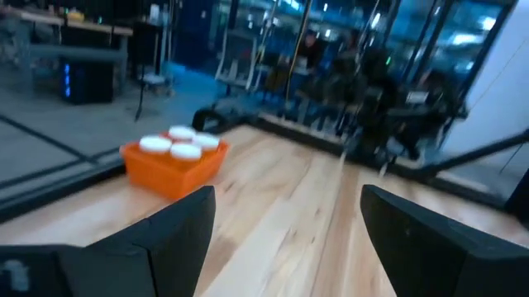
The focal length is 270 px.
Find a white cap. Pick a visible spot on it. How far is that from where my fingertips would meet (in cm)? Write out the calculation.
Where the fingertips would meet: at (291, 198), depth ≈ 11.0 cm
White cap: at (184, 152), depth ≈ 39.1 cm
Ahead = object depth − fingertip depth = 39.1 − 11.0 = 28.1 cm
Right of the fingertips ≈ -12.9 cm
Down from the fingertips ≈ -1.9 cm
Total distance = √(ahead² + right² + down²) = √(28.1² + (-12.9)² + (-1.9)²) = 31.0 cm
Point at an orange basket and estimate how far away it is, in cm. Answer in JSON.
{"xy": [169, 176], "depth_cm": 37.7}
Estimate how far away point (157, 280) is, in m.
0.063
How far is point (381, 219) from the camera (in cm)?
9.0
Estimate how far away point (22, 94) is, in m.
2.700
